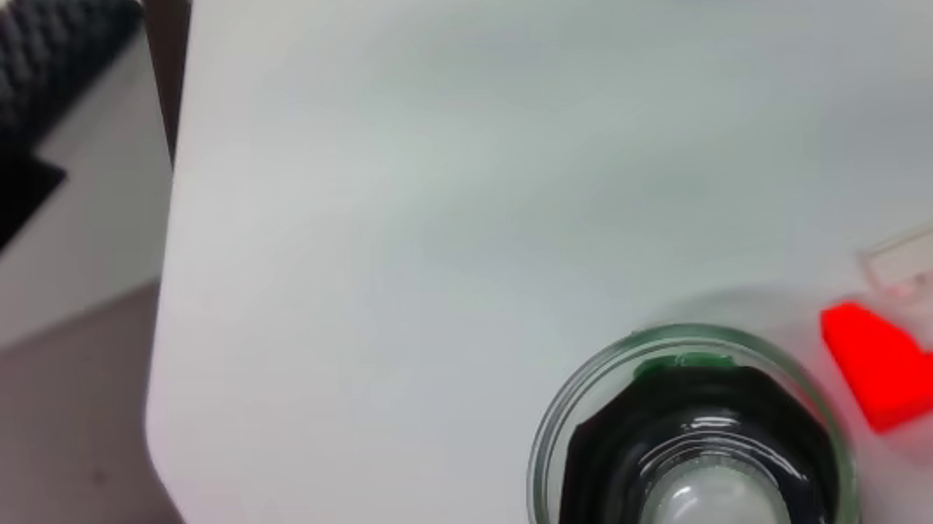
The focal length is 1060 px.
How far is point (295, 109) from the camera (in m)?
0.412
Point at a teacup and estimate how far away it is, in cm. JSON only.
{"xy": [693, 477], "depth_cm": 29.1}
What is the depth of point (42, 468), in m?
0.732
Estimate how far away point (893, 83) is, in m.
0.347
